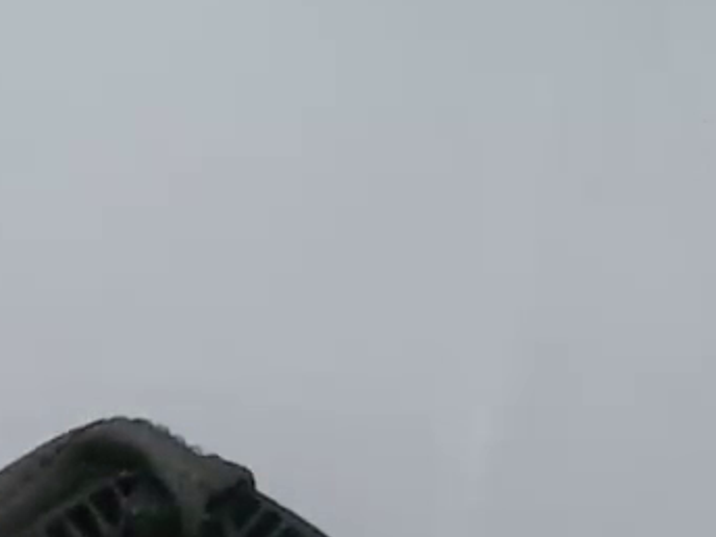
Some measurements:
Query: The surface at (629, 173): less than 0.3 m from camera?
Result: no
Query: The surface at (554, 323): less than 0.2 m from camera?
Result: no
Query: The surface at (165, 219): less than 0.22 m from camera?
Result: no
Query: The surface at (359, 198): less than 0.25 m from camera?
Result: no
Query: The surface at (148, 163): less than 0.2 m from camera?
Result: no
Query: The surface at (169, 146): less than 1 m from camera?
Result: yes
